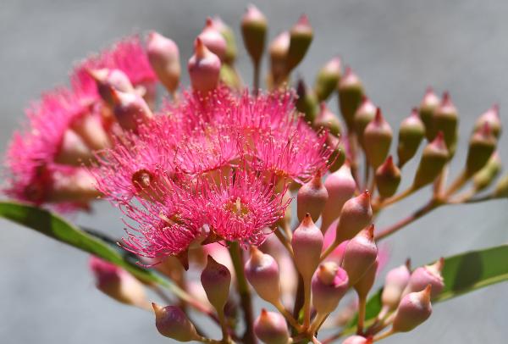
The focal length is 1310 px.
In camera coordinates, the flower bud at x=337, y=194 has a depth of 395 mm.
The real-world distance between the spot at x=62, y=158 and the flower bud at x=337, y=194 is approximately 130 mm.
Of the spot at x=490, y=265 and the pointed bud cap at x=306, y=246, the one farther from the camera is the spot at x=490, y=265.
Comparing the spot at x=62, y=158 and the spot at x=148, y=228, the smaller distance from the camera belongs to the spot at x=148, y=228.
The estimated distance from the spot at x=490, y=265 to the pointed bud cap at x=306, y=246 is 89 mm.
The spot at x=230, y=207 is at a depth of 383 mm.
The direct distance between the spot at x=230, y=207 and the spot at x=148, y=228 works out to 25 mm.
